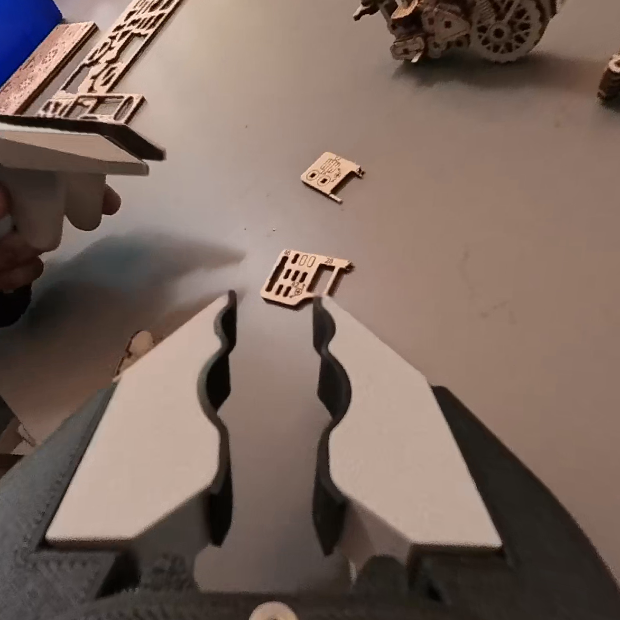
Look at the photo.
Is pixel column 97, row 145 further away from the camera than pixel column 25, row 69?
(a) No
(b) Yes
(a) No
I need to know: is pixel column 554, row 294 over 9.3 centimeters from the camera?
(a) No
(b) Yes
(b) Yes
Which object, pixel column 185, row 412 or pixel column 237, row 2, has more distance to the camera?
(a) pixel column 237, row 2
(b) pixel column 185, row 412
(a) pixel column 237, row 2
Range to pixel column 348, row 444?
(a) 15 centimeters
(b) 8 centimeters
(b) 8 centimeters
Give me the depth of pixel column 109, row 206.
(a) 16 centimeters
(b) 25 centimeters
(b) 25 centimeters
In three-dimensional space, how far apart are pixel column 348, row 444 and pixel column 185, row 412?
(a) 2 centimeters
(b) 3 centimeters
(b) 3 centimeters
